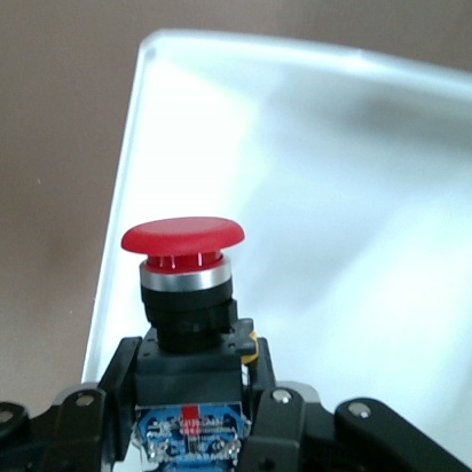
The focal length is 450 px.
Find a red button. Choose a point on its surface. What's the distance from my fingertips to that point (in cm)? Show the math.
Where the fingertips would meet: pixel (193, 360), depth ≈ 16.4 cm
Red button: pixel (180, 245), depth ≈ 13.3 cm
Forward = object depth − fingertip depth = 13.3 − 16.4 = -3.1 cm
Right of the fingertips ≈ -0.2 cm
Down from the fingertips ≈ -4.6 cm
Distance = √(forward² + right² + down²) = √((-3.1)² + (-0.2)² + (-4.6)²) = 5.6 cm
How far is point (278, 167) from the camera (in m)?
0.30
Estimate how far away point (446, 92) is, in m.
0.31
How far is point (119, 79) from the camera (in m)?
0.34
